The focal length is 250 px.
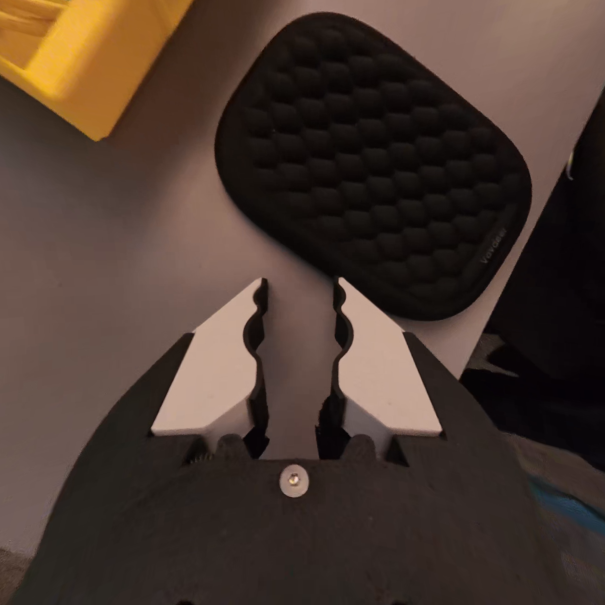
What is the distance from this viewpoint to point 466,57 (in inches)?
6.47

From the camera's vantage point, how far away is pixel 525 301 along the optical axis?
0.285 meters

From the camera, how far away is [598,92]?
17.3 centimetres

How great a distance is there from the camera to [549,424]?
14.86 inches

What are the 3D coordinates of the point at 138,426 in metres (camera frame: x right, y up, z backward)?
(-0.041, -0.031, -0.064)

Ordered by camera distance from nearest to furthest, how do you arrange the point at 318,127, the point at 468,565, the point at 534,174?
the point at 468,565, the point at 318,127, the point at 534,174

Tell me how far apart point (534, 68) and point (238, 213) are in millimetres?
218

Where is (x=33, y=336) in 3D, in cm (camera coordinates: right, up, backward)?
(-15.3, -1.8, -14.5)

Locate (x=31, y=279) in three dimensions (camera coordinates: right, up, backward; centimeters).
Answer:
(-15.3, 1.4, -14.4)

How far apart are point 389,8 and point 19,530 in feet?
1.255

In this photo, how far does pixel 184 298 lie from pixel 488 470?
0.153m

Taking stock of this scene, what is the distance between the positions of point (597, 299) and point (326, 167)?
0.386m

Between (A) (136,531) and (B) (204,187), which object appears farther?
(B) (204,187)

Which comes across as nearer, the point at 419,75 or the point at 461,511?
the point at 461,511

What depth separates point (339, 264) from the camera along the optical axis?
147mm

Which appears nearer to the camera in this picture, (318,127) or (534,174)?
(318,127)

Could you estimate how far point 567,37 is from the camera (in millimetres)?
170

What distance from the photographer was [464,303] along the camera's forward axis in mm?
155

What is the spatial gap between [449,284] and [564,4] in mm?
207

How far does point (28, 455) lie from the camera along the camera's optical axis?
146 millimetres

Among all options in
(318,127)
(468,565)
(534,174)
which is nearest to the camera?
(468,565)

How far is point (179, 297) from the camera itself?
0.153m

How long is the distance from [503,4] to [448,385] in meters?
0.252
